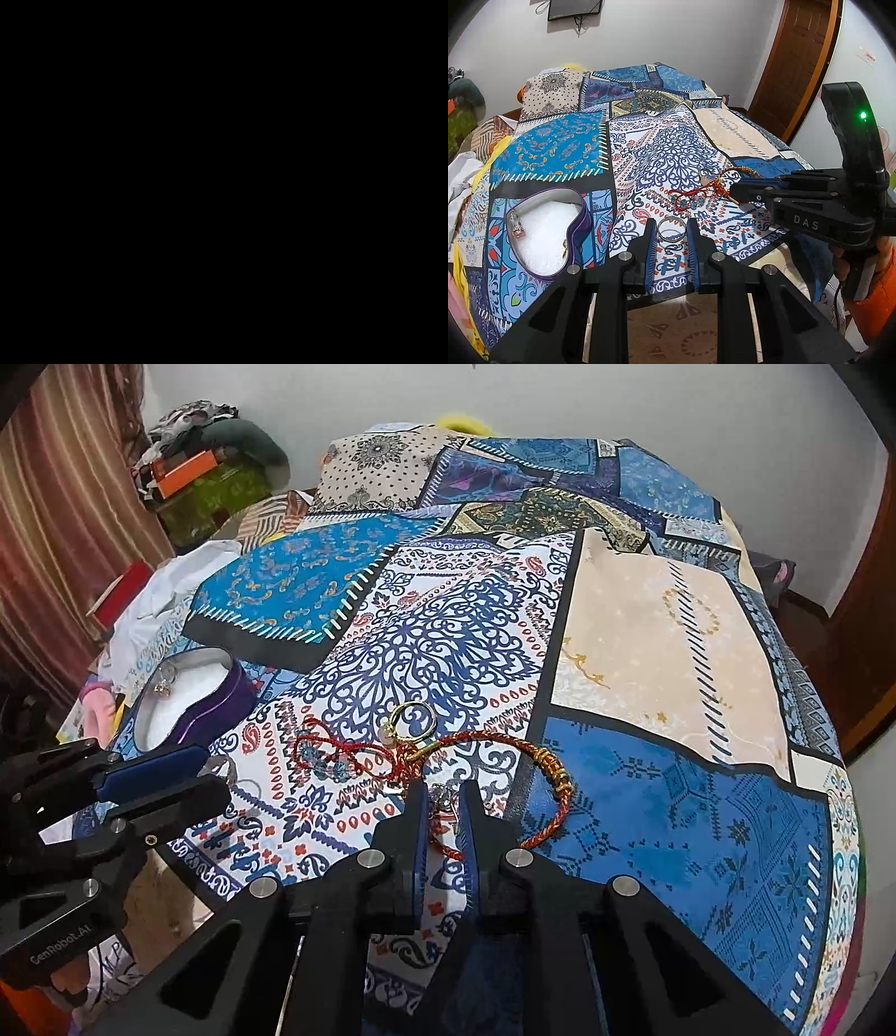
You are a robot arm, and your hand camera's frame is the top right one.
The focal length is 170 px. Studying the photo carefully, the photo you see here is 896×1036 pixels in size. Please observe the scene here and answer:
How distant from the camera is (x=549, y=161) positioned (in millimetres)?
219

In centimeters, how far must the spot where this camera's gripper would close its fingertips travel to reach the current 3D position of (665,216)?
2.5

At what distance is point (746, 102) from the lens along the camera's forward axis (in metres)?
2.034

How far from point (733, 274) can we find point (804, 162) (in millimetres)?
379

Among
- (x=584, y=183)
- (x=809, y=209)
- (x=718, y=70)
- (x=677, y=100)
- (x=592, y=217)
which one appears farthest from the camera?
(x=718, y=70)

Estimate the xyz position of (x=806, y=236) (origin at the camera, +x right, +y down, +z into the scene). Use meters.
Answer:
(0.126, 0.052, 0.119)

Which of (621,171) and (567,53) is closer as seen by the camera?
(621,171)

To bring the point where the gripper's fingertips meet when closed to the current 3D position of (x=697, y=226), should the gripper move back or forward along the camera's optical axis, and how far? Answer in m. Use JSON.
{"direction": "back", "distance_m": 0.022}

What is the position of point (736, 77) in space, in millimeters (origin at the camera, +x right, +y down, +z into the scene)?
(765, -1232, 1687)

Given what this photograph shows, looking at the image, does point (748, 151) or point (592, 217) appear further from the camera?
point (748, 151)

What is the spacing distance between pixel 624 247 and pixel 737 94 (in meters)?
2.296

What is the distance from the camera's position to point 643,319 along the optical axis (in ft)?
0.278

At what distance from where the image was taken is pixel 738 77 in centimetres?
170.0

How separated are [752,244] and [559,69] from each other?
32.81 inches

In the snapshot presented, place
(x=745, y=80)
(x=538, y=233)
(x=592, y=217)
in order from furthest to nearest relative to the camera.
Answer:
(x=745, y=80)
(x=592, y=217)
(x=538, y=233)

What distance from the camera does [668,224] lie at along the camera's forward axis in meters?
0.148

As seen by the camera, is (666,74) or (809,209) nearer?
(809,209)

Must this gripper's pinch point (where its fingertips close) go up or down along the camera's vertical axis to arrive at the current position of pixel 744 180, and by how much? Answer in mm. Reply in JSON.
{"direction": "up", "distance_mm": 34}

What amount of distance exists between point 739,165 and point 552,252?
241 millimetres

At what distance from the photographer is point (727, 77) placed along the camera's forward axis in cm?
165.7

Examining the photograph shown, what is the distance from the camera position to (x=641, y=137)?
0.286m

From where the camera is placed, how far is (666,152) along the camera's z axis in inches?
8.15

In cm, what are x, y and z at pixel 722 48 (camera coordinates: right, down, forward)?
(50.8, -135.9, 132.4)

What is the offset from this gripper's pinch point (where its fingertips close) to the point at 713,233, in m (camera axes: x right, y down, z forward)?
(0.036, 0.011, 0.011)

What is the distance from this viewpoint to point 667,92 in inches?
20.01

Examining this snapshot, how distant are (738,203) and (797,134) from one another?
1277mm

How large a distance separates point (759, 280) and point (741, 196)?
0.111 m
